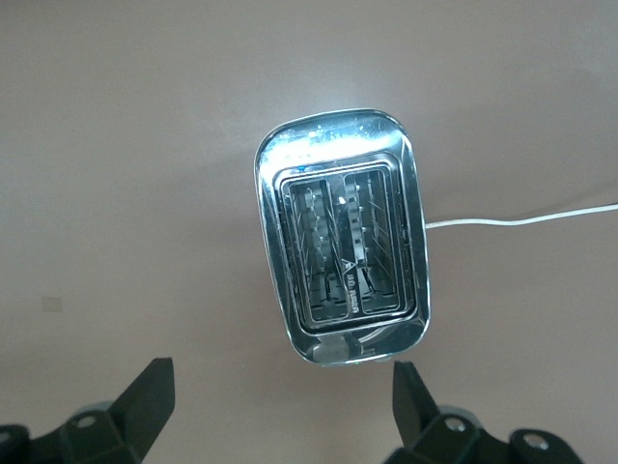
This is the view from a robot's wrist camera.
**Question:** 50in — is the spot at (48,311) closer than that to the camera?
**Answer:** yes

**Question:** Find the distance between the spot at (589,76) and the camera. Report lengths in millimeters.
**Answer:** 506mm

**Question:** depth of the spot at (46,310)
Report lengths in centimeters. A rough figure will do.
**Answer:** 56cm

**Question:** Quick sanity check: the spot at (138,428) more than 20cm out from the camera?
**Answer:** no

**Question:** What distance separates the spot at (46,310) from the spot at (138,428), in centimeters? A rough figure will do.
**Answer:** 56cm

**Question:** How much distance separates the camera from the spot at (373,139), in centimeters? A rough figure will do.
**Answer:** 34cm

